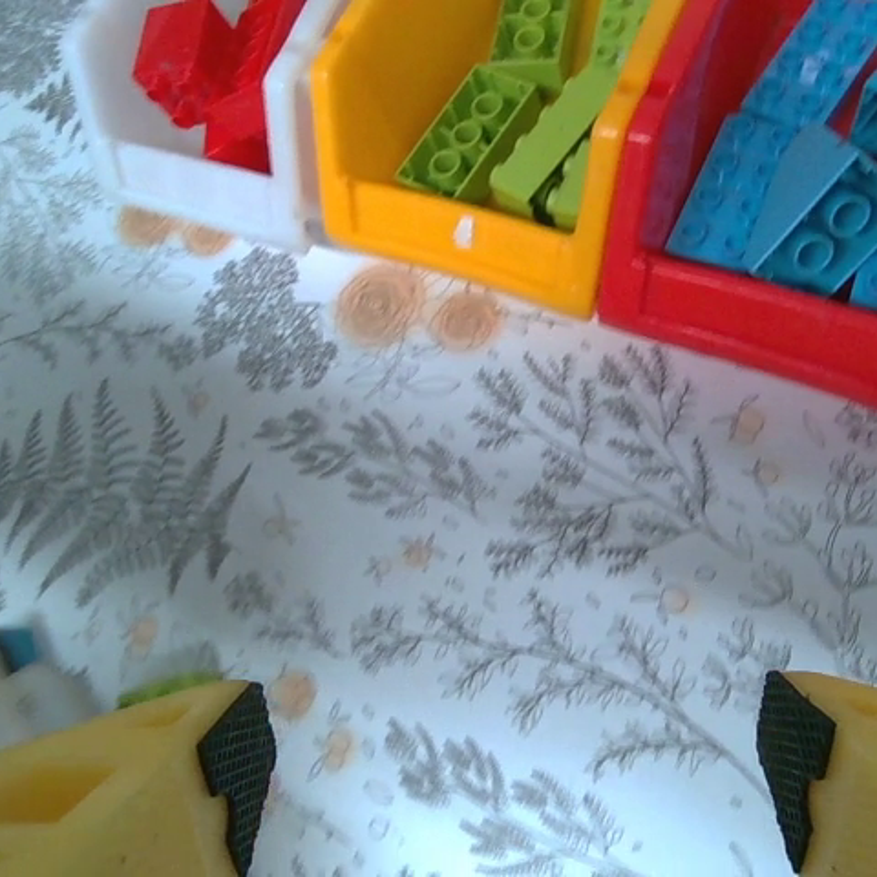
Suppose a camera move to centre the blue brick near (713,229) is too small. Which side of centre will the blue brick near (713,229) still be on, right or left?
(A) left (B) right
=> (B)
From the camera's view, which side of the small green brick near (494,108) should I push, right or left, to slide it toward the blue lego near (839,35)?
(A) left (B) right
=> (A)
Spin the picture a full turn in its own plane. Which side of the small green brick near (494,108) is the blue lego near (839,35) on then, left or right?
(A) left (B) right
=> (B)
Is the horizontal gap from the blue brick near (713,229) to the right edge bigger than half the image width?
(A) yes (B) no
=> (B)
